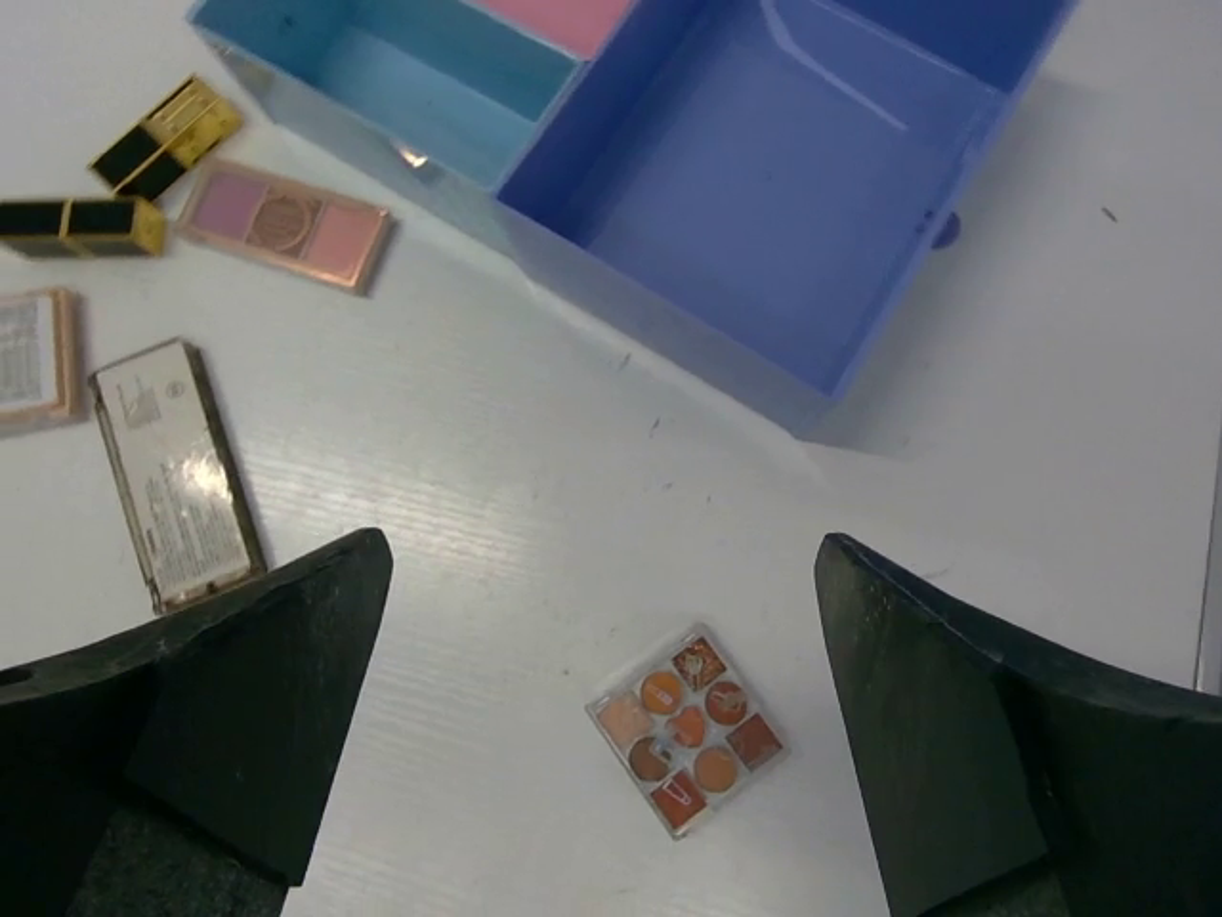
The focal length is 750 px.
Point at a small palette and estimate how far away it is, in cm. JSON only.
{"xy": [684, 725], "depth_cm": 33.7}
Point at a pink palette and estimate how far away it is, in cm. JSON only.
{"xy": [319, 234], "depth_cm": 38.4}
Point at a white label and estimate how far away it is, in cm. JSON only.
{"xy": [180, 488], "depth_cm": 35.8}
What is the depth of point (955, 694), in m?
0.086
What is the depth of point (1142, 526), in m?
0.350
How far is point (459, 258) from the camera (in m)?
0.386
